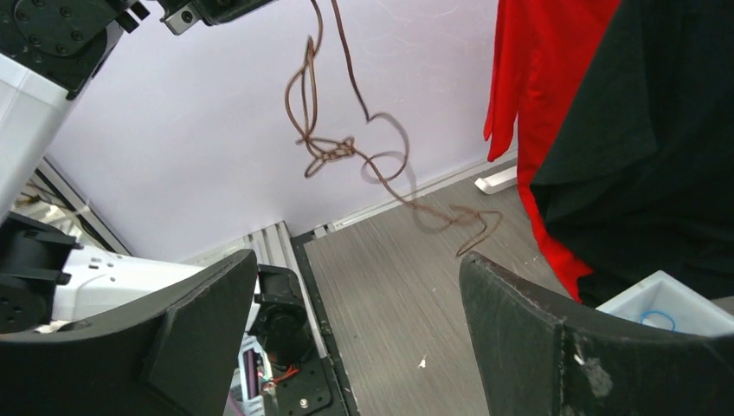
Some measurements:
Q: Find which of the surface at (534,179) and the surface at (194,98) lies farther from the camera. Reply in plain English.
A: That would be the surface at (194,98).
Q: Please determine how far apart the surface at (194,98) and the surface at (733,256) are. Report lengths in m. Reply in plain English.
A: Close to 0.789 meters.
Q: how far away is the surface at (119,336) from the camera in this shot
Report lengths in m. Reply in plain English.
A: 0.067 meters.
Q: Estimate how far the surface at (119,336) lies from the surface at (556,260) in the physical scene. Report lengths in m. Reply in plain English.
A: Straight line: 0.591 meters.
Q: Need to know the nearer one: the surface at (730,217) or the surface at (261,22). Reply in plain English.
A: Should be the surface at (730,217).
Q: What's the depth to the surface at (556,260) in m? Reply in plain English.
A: Maybe 0.553 meters.
